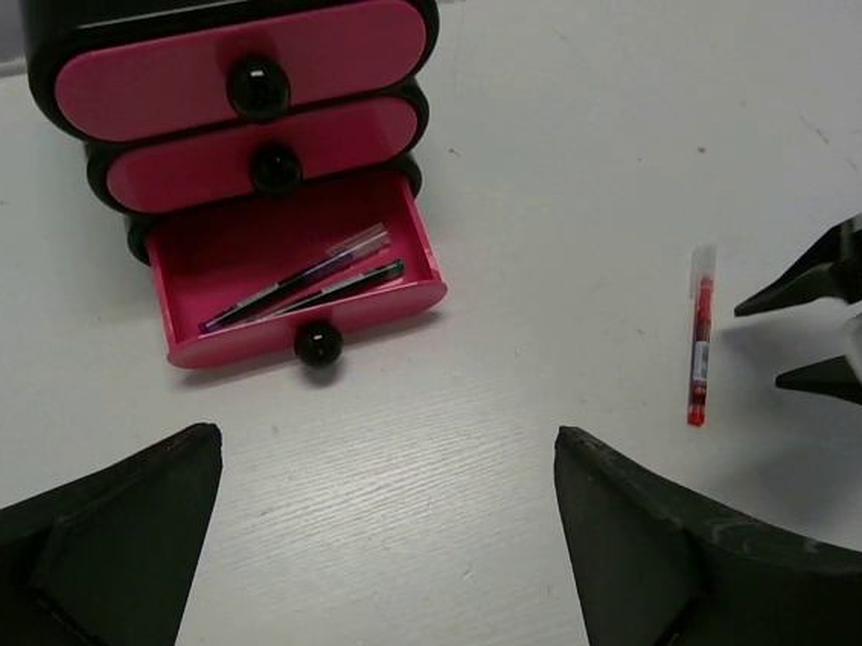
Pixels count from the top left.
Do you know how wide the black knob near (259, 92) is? Somewhere near 2.9 centimetres.
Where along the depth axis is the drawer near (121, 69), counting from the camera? The camera is 26.4 centimetres from the drawer near (121, 69).
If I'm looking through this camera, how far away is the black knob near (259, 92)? About 27.8 centimetres.
